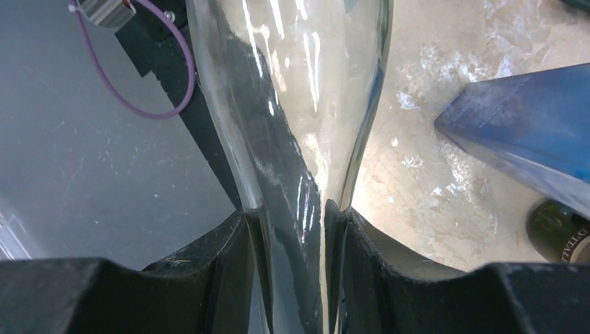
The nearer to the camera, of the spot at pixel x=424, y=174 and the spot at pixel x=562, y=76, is the spot at pixel x=562, y=76.
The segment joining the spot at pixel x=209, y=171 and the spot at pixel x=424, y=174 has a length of 27.2 cm.
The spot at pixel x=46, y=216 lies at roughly 48.7 cm from the camera.
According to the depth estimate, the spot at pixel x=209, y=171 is 40.6 cm from the camera.
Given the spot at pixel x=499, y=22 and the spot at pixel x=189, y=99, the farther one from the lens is the spot at pixel x=189, y=99.
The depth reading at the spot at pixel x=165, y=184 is 42.5 cm.
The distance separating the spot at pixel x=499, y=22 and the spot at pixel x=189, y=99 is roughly 36.1 cm.
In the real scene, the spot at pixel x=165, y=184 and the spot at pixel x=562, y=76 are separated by 42.9 cm, point to point.
